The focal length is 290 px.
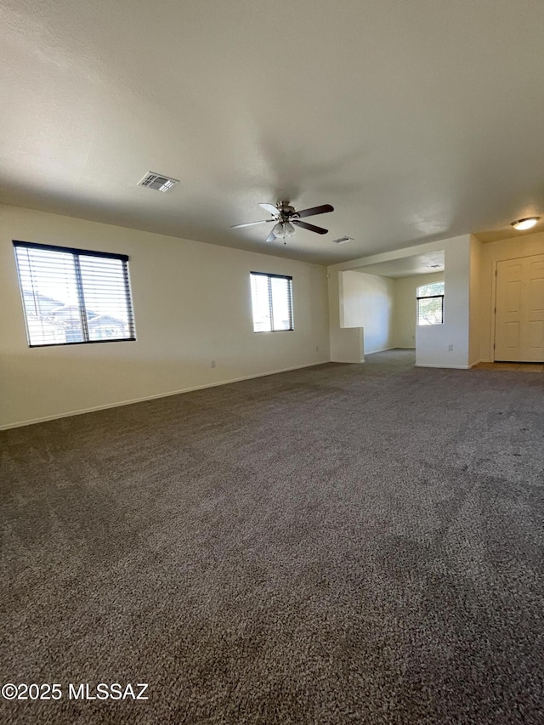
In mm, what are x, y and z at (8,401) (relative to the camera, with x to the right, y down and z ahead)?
(-3150, 467, 3461)

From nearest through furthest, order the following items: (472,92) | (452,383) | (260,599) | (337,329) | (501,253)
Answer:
(260,599) < (472,92) < (452,383) < (501,253) < (337,329)

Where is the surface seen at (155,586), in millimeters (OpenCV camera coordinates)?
(-477, 920, 1193)

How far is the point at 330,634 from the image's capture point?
964 mm

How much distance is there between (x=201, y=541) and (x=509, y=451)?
231cm

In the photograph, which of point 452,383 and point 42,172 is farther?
point 452,383

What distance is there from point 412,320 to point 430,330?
421 centimetres

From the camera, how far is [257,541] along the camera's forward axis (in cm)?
142

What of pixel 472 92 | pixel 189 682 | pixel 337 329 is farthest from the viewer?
pixel 337 329

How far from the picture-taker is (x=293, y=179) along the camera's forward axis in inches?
122

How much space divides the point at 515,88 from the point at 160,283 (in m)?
4.43

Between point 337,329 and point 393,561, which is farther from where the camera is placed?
point 337,329

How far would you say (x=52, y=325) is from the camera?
375 centimetres

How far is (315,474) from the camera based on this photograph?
2.02 metres

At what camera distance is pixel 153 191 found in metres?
3.23

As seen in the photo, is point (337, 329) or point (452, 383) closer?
point (452, 383)

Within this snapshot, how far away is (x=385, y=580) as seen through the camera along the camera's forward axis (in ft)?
3.82

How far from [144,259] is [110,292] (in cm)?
75

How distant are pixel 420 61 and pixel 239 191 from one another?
1.99 metres

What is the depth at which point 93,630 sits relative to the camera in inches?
40.1

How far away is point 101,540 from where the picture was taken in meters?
1.49

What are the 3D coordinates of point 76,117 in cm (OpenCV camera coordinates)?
(-142, -177, 210)

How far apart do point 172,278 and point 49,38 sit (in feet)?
10.9
